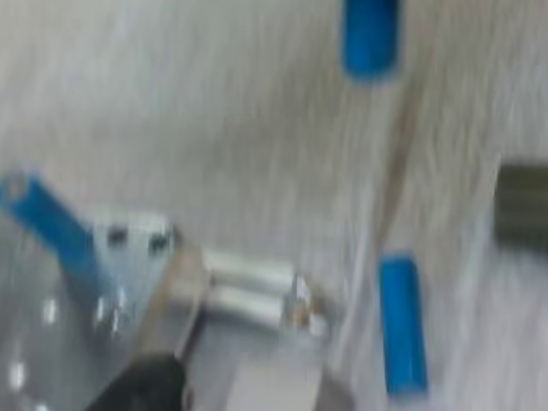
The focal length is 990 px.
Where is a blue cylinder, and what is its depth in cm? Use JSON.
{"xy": [398, 271], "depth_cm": 44.8}
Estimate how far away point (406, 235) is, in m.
0.474
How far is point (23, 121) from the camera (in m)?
0.585
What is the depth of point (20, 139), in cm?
57.8
